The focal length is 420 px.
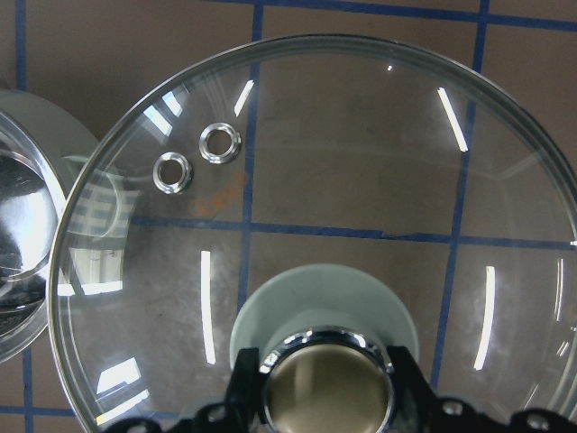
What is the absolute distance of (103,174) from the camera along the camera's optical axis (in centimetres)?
18.7

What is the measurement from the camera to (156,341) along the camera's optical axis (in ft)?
0.739

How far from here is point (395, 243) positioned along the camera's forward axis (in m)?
0.467

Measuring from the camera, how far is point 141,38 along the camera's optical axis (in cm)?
43.0

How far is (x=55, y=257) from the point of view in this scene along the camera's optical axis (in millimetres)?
183

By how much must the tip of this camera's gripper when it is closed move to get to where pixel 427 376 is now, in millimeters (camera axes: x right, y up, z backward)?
(135, -117, -293)

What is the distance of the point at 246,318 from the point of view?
0.154 m

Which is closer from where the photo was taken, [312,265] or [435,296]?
[312,265]

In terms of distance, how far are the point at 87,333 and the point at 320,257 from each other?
0.265m

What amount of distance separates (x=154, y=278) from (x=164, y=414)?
71mm

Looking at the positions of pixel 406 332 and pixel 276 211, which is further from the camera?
pixel 276 211

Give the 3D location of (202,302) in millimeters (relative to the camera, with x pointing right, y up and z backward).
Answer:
(-57, -55, -260)

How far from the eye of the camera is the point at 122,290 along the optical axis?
8.41 inches

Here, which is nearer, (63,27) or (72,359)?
(72,359)

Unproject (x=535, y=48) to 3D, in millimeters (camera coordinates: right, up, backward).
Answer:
(258, 177, -444)

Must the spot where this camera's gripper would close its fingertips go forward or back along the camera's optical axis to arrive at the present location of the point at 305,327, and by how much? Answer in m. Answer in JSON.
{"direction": "back", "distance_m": 0.022}

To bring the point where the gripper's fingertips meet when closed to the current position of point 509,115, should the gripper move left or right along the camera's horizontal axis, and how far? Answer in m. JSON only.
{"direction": "right", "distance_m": 0.084}

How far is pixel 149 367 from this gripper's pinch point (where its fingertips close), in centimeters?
10.8

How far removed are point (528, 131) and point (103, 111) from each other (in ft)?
1.332

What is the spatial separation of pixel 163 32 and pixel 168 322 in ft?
1.061

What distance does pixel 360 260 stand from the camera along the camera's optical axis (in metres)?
0.463

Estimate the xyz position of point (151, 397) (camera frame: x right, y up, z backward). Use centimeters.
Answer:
(-7.4, -9.5, -21.6)

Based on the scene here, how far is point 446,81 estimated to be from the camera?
181 mm

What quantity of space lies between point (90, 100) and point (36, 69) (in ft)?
0.206

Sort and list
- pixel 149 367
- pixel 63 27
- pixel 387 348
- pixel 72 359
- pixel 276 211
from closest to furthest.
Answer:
1. pixel 387 348
2. pixel 72 359
3. pixel 149 367
4. pixel 276 211
5. pixel 63 27

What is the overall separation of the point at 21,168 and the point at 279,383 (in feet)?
1.305

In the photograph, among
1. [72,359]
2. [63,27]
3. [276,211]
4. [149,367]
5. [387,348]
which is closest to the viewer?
[387,348]
